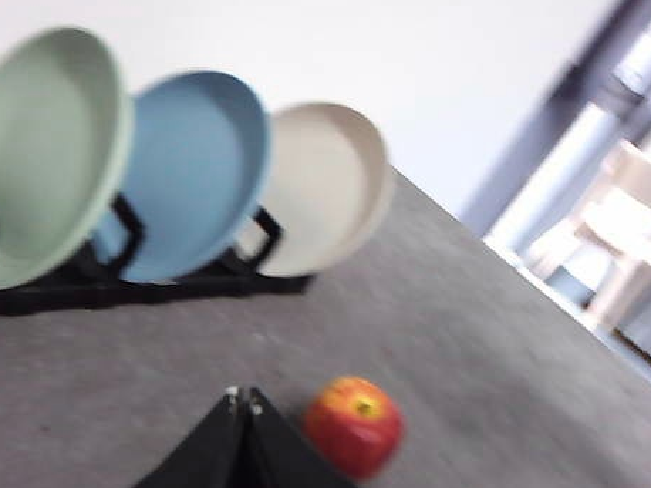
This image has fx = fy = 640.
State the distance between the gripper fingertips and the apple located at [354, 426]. 0.345 m.
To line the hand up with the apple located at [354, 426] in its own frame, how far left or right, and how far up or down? 0.079 m to the right; 0.187 m down.
